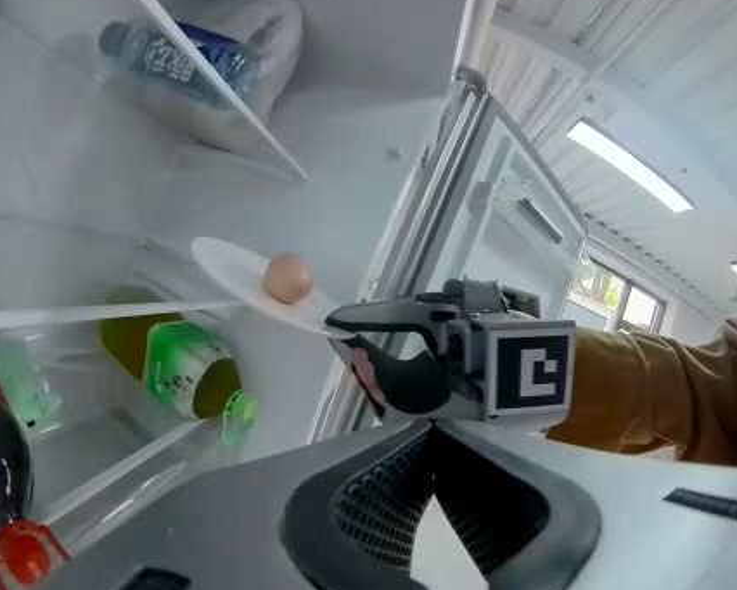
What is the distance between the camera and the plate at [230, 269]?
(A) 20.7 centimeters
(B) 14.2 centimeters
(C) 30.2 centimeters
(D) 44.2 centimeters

(A) 20.7 centimeters

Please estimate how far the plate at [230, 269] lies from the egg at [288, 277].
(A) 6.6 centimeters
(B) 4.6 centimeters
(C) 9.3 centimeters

(B) 4.6 centimeters

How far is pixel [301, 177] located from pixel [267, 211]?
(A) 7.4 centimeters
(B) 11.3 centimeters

(A) 7.4 centimeters

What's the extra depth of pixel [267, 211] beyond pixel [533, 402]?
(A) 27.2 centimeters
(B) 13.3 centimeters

(A) 27.2 centimeters

